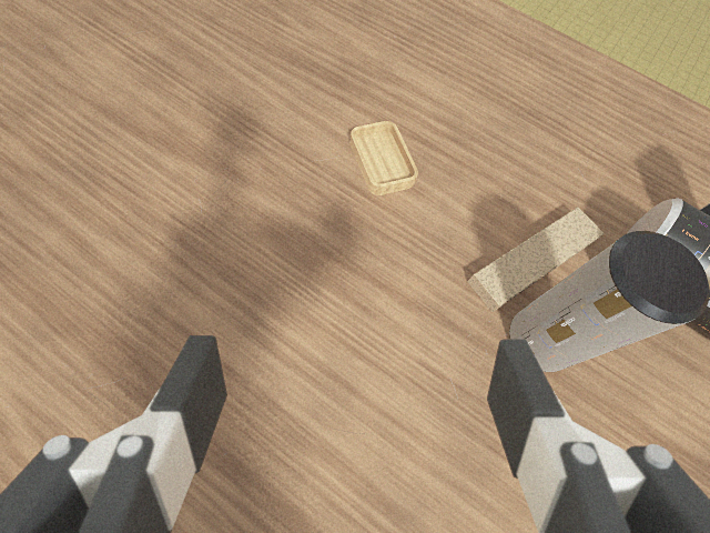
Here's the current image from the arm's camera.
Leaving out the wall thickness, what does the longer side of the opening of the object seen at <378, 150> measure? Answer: 6.4 cm.
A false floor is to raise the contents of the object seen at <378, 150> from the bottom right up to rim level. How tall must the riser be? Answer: 1.0 cm.
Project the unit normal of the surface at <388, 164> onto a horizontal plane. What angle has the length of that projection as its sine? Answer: 0°.
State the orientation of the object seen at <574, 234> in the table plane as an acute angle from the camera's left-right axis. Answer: 34°.
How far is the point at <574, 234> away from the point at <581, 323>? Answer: 14.0 cm.
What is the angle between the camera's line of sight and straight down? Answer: 25°.
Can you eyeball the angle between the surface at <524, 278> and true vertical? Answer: 89°.
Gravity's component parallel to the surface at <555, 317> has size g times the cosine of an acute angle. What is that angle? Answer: 0°.
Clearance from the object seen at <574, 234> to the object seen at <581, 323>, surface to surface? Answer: 1.2 cm.
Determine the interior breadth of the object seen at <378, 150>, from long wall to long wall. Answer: 4.0 cm.
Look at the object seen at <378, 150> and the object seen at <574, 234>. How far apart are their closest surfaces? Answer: 10.1 cm.
